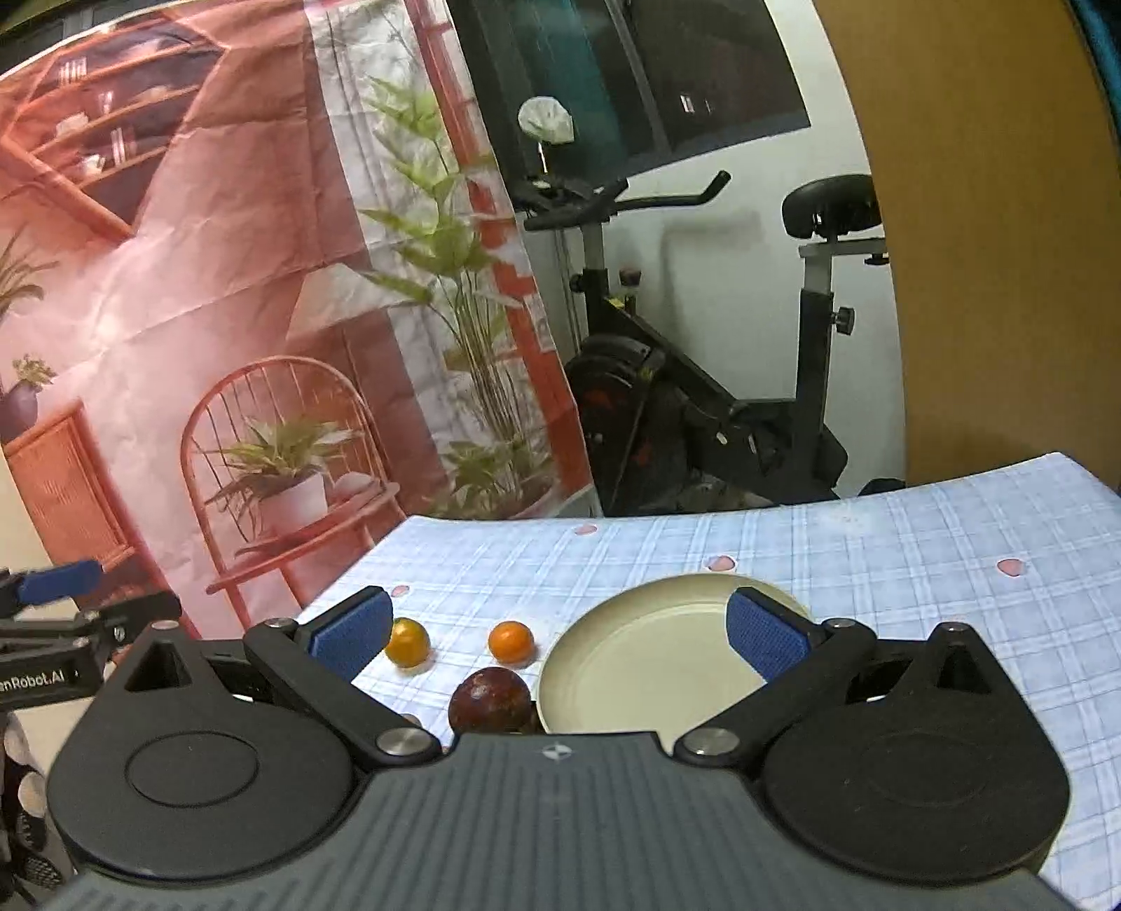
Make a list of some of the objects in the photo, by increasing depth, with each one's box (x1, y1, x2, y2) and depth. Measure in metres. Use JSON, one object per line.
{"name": "dark purple round fruit", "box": [448, 666, 532, 734], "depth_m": 0.305}
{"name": "beige round plate", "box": [537, 573, 809, 751], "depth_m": 0.361}
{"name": "small orange fruit", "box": [488, 621, 535, 665], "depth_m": 0.398}
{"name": "small orange fruit", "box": [385, 617, 430, 669], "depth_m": 0.420}
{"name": "black exercise bike", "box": [511, 171, 888, 516], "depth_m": 1.274}

